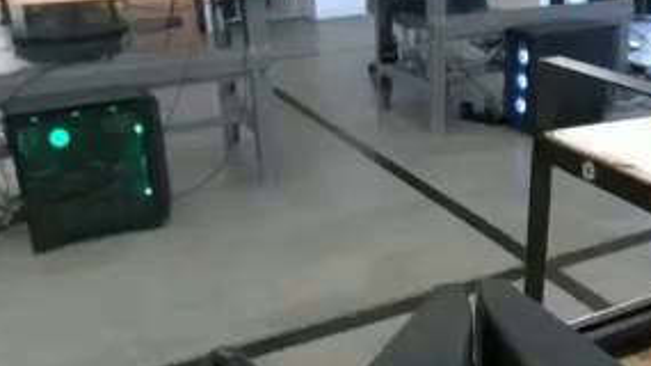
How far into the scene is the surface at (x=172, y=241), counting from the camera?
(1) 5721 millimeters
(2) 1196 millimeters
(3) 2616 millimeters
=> (3)
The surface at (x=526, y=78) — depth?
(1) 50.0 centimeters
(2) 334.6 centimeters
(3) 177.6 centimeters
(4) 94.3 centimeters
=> (2)
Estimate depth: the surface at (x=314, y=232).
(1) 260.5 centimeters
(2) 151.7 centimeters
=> (1)
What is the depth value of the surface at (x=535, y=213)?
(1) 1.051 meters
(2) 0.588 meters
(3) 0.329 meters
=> (3)
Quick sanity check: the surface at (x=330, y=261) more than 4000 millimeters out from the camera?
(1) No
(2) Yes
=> (1)
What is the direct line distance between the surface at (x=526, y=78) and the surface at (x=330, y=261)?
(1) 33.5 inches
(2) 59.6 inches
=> (2)
